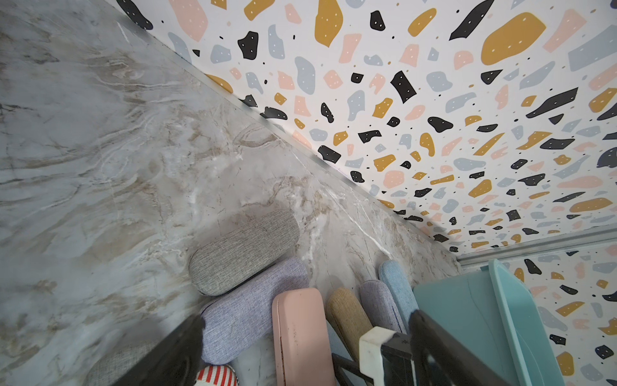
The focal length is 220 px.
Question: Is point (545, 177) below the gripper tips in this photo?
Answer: no

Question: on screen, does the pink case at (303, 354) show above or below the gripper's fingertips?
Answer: below

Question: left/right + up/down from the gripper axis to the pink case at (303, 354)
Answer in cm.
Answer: 0.2 left, 16.3 down

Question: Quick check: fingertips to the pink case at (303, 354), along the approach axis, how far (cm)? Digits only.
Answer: 8.1

